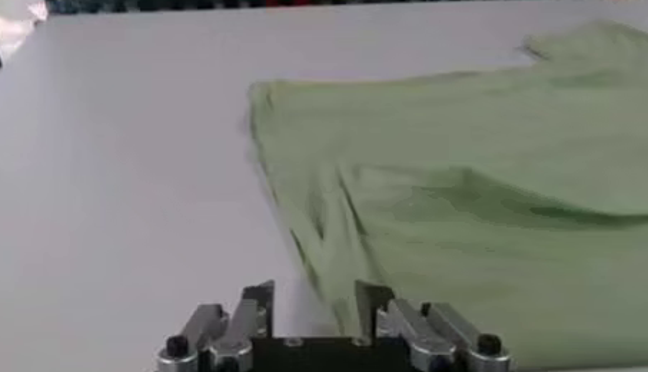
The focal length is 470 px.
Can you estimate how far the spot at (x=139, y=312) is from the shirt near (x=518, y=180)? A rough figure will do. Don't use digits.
Twenty-eight centimetres.

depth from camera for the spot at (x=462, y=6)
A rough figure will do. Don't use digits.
Sixty-seven centimetres.

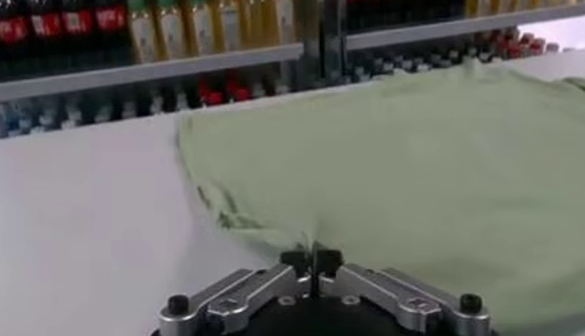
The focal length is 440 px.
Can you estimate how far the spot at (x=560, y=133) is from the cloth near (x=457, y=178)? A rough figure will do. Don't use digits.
Eighteen centimetres.

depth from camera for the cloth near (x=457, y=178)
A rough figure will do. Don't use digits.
Forty-five centimetres.

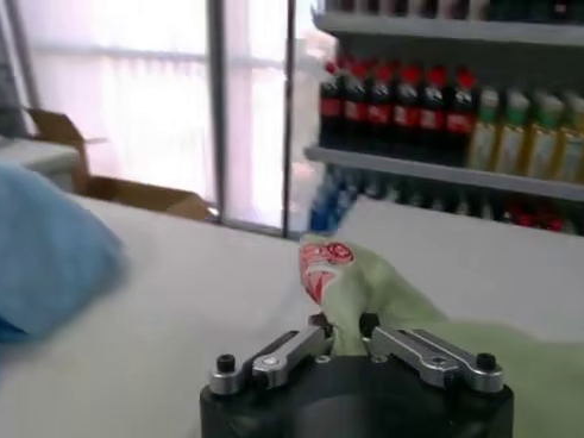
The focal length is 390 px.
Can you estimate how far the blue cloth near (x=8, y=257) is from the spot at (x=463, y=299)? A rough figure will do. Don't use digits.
Forty-two centimetres.

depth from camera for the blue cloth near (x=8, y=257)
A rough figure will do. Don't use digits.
Thirty-five centimetres.

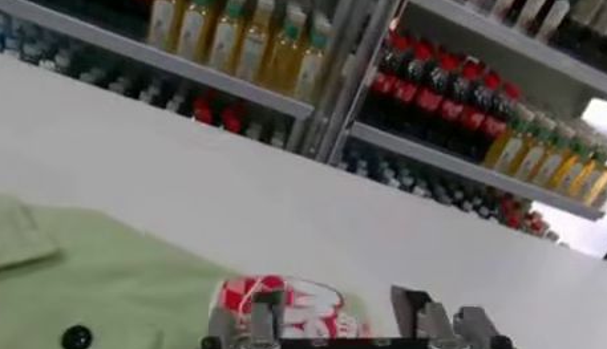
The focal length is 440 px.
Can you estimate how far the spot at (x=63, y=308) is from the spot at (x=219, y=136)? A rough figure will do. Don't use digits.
Thirty-four centimetres.

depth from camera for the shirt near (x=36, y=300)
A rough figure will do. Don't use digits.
Twenty-seven centimetres.

